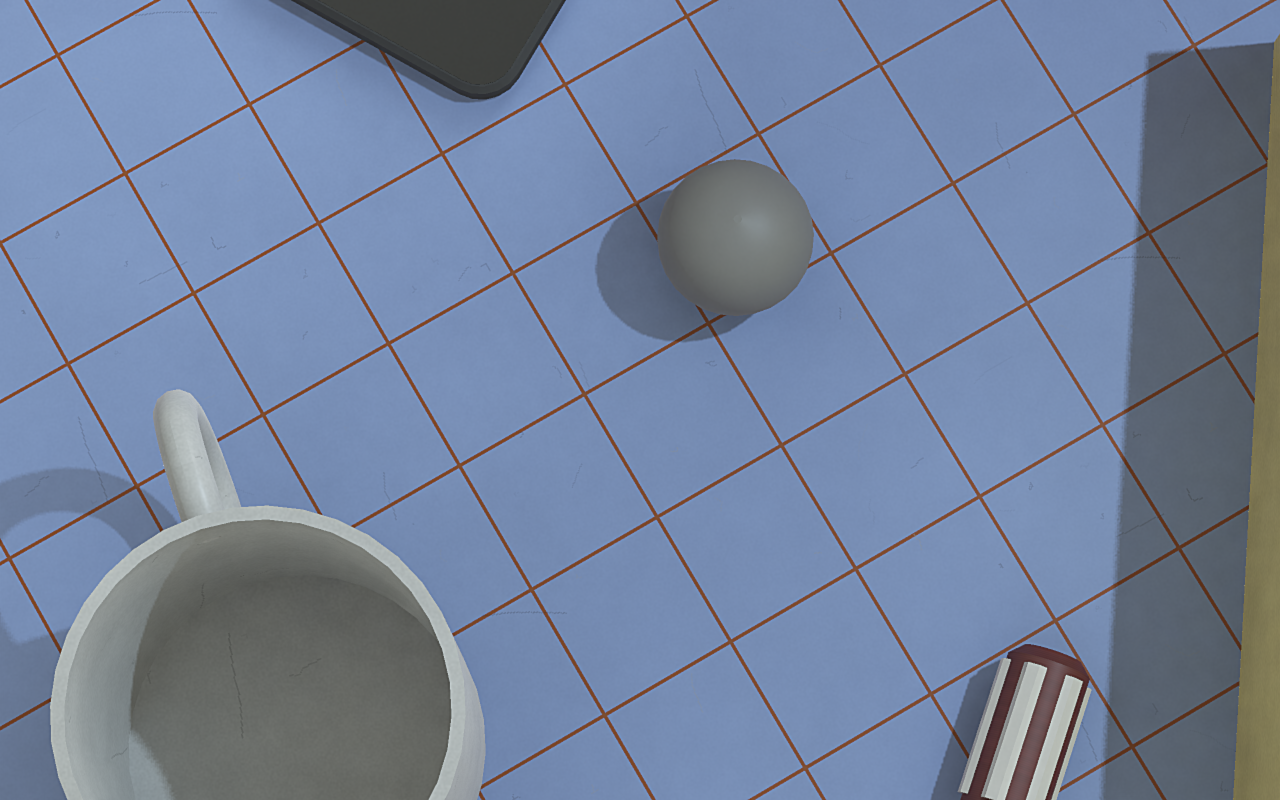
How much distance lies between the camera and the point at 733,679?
31.36 inches

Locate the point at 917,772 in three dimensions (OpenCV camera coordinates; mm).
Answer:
(67, 89, 793)

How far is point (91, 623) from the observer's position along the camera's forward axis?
70.7 cm

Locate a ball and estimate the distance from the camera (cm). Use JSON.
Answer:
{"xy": [735, 237], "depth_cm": 77.8}

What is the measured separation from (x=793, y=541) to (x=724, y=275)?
2.74 inches

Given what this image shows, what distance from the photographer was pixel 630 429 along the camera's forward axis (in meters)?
0.808

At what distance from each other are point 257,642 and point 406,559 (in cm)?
4.1

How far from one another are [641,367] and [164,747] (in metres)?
0.147

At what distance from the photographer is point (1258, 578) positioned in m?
0.783

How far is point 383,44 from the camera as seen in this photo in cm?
81.9

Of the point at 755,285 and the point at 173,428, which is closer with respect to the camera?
the point at 173,428

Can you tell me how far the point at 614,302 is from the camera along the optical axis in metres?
0.814

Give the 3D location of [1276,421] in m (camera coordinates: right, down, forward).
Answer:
(0.150, 0.005, 0.777)

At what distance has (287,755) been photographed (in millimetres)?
789

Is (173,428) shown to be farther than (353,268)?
No

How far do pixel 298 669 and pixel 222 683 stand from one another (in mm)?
18

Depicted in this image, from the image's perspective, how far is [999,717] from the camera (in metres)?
0.778
